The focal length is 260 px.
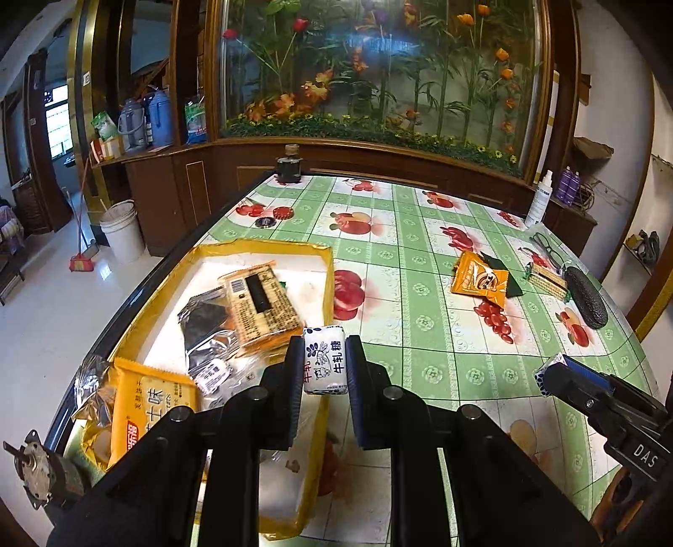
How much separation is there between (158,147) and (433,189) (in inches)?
63.31

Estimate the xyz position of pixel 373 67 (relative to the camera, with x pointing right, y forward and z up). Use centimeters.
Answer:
(24.3, 94.5, 101.1)

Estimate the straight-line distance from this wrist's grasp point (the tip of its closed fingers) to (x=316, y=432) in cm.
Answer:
6.7

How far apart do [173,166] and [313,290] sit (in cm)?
132.7

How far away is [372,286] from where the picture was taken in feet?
1.076

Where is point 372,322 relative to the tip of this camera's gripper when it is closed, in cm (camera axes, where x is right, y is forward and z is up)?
(5.5, 15.0, -1.7)

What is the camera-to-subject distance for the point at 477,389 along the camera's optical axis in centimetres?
21.1

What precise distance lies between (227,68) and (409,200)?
1.275 m

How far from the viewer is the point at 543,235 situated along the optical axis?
17.62 inches

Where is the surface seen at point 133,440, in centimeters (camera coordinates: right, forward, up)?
(-13.0, 11.4, -11.3)

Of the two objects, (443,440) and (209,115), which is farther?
(209,115)

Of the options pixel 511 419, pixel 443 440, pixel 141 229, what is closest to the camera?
pixel 443 440

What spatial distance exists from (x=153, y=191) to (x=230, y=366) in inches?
60.35

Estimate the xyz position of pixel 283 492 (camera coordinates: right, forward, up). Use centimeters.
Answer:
(-2.9, 13.9, -15.7)

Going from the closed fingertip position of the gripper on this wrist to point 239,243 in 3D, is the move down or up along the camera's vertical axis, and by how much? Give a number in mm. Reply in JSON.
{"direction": "up", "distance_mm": 76}

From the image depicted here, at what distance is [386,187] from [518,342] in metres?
0.477

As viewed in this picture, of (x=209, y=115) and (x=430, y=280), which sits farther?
(x=209, y=115)

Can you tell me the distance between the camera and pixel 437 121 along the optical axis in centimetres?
108.4

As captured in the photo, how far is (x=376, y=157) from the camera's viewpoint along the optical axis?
1179mm

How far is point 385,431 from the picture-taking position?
0.214ft

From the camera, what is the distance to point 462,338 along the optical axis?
0.264 metres

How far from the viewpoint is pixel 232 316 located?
8.80 inches

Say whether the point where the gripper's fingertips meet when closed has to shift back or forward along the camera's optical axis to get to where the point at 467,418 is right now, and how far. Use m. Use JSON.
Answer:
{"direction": "back", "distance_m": 0.070}

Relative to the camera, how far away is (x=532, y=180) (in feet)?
3.446

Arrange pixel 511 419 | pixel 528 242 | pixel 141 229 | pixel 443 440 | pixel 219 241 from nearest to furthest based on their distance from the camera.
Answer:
pixel 443 440, pixel 511 419, pixel 219 241, pixel 528 242, pixel 141 229

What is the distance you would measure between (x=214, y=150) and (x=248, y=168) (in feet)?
0.768

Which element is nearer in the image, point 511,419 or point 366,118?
point 511,419
